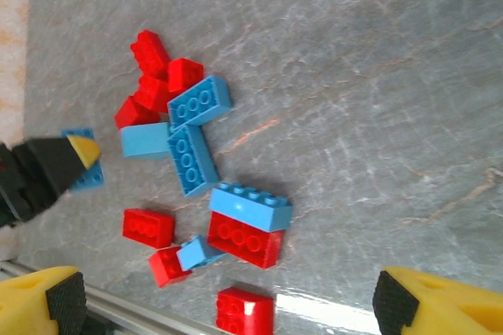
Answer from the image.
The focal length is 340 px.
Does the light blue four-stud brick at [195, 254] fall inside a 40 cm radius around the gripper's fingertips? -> Yes.
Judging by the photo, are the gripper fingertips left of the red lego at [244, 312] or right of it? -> Left.
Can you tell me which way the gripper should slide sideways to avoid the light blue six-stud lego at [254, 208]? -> Left.
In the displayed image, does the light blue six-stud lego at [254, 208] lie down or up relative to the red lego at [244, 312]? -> Up.
